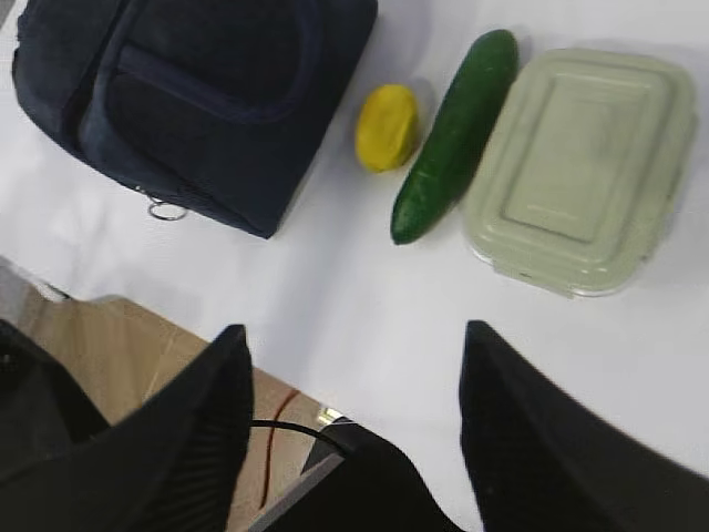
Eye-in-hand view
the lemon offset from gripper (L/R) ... 3.0 centimetres right
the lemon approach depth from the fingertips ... 29.9 centimetres
